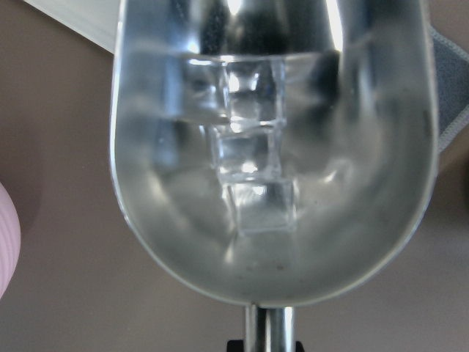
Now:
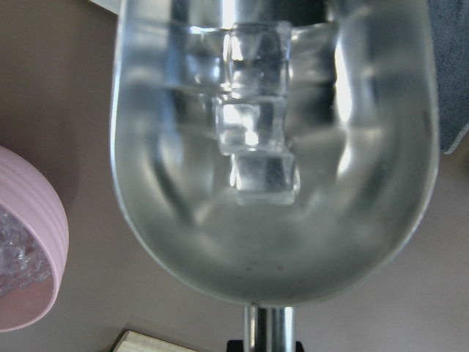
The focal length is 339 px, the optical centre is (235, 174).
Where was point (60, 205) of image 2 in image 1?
[13, 217]
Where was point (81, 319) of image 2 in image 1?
out of view
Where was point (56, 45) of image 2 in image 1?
[35, 67]
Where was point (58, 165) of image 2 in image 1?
[21, 181]
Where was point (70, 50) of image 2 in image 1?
[48, 72]
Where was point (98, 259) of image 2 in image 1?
[48, 288]
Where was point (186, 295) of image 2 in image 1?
[137, 338]
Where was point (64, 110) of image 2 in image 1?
[34, 127]
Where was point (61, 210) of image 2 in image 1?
[13, 221]
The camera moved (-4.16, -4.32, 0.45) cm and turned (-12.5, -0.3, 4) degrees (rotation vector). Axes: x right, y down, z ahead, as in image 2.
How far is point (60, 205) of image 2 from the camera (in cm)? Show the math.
In image 1: (13, 217)
Lens distortion: small
With the camera's turn undone = (13, 217) rotated by (12.5, 0.3, -4) degrees = (18, 158)
Parallax in y = 158 - 205 = -47 px
Pixels from centre = 158 - 174 = -16 px
Depth = (focal length * move down - pixels from centre * move ahead) / parallax = (339 * (-4.32) - (-16) * 0.45) / (-47) = (-1464.48 - (-7.2)) / (-47) = -1457.28 / (-47) = 31.0 cm
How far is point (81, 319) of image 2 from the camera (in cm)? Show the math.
In image 1: out of view, so can't triangulate
Depth ~ 46.5 cm
